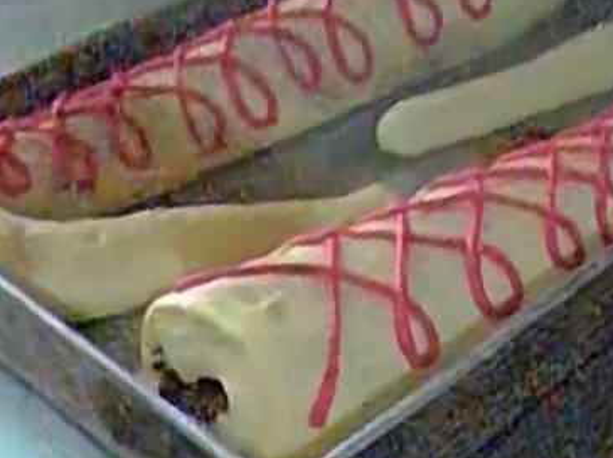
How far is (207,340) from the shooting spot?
0.501 metres

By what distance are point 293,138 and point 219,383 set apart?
0.993 ft

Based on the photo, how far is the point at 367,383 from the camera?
511 millimetres

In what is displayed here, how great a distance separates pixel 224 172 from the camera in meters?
0.760

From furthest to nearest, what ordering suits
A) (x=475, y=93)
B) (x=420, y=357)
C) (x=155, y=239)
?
(x=475, y=93), (x=155, y=239), (x=420, y=357)

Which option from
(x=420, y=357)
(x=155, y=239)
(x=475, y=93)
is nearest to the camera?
(x=420, y=357)

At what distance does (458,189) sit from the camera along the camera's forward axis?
594 millimetres

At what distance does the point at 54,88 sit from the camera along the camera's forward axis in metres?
0.697

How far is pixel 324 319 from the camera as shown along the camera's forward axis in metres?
0.514

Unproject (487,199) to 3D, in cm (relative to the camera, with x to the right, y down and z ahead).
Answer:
(8.8, -1.4, 58.4)

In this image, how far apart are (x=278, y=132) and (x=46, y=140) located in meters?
0.152

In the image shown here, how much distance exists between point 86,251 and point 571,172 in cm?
24.7

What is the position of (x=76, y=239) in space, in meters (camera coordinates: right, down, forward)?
(-0.113, 0.006, 0.604)

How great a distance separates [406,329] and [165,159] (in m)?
0.238

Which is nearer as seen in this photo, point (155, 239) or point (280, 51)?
point (155, 239)

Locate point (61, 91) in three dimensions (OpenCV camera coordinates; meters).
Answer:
(-0.138, -0.078, 0.701)

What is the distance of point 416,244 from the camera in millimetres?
558

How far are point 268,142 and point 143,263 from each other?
20.0cm

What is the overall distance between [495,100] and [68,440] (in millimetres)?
349

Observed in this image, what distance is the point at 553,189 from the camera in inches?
23.75

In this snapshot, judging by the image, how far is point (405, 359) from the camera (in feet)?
1.713

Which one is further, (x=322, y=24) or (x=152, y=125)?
(x=322, y=24)
